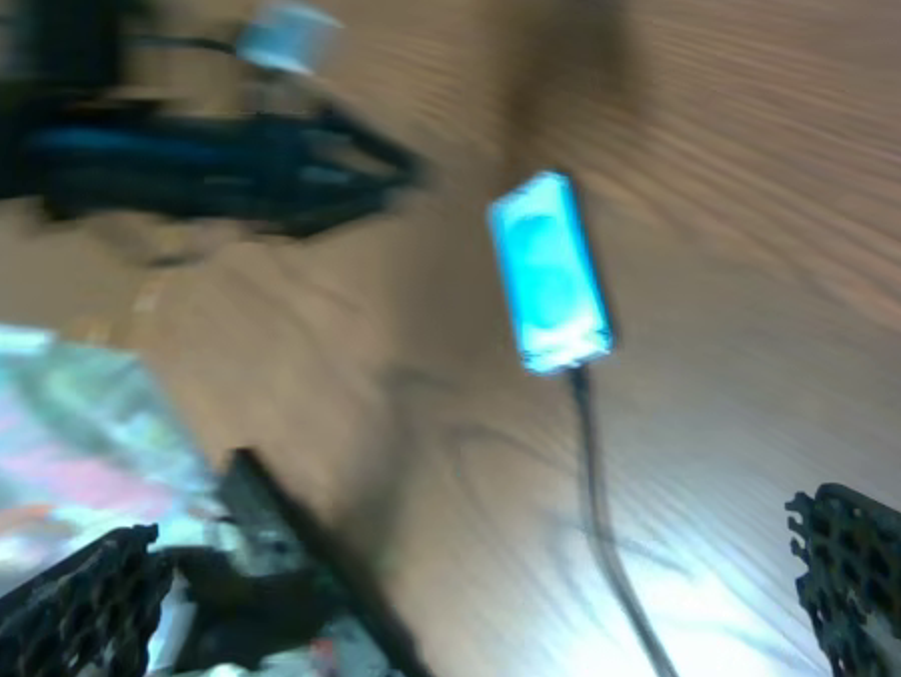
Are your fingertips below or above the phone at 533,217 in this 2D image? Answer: The fingertips appear below the phone at 533,217 in the 2D image.
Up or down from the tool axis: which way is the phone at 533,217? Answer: It's down in the gripper's frame.
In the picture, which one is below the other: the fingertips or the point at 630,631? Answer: The point at 630,631 appears below the fingertips in the picture.
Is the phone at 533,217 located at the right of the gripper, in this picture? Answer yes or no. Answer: yes
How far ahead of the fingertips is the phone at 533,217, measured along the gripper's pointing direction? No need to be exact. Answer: I'd say 42cm.
